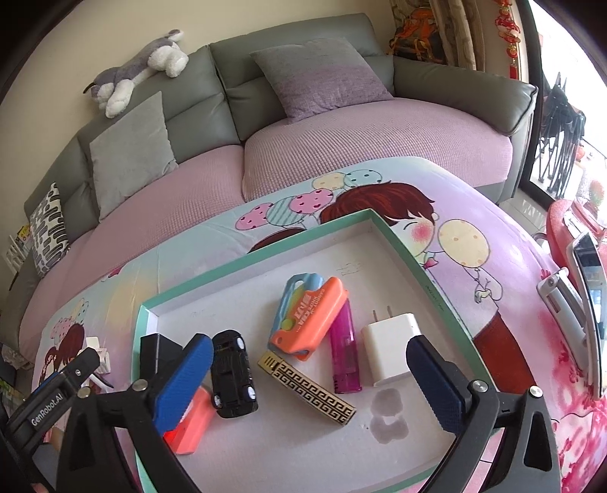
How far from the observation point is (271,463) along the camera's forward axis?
12.9 cm

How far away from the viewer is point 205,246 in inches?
12.35

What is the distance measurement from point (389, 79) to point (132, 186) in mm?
1125

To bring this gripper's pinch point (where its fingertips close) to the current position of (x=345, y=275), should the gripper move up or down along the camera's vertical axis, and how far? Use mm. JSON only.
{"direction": "up", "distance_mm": 30}

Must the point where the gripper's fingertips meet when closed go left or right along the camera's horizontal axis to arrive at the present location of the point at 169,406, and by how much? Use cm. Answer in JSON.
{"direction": "left", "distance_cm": 5.1}

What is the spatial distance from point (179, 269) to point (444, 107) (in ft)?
2.772

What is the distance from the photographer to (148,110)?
0.583m

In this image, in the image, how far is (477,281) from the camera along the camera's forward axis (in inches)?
6.78

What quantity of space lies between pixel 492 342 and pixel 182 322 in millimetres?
307

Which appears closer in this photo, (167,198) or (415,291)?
(415,291)

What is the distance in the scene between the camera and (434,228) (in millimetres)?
225

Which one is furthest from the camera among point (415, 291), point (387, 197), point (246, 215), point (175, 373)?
point (246, 215)

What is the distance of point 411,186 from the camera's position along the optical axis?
28.2 cm

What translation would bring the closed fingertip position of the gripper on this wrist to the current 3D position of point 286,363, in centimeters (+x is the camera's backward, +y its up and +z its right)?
(-3.1, -3.4, -1.7)

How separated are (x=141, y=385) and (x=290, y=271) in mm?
188

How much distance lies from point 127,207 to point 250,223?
1.928ft

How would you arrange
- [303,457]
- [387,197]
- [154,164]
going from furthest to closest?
[154,164] → [387,197] → [303,457]

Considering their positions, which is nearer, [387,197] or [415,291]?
[415,291]

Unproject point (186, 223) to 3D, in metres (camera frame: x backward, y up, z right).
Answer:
(-0.416, 0.089, -0.241)

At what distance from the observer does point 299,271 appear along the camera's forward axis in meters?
0.237

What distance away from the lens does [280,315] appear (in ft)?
0.628

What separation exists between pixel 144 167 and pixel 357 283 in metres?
0.830

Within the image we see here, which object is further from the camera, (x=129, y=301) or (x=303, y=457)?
(x=129, y=301)

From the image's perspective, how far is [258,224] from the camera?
12.30 inches

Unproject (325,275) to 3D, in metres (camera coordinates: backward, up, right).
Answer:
(-0.227, -0.007, 0.017)

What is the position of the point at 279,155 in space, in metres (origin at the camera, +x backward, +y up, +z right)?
(-0.478, 0.252, -0.064)

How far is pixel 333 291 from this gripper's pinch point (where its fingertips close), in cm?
5.4
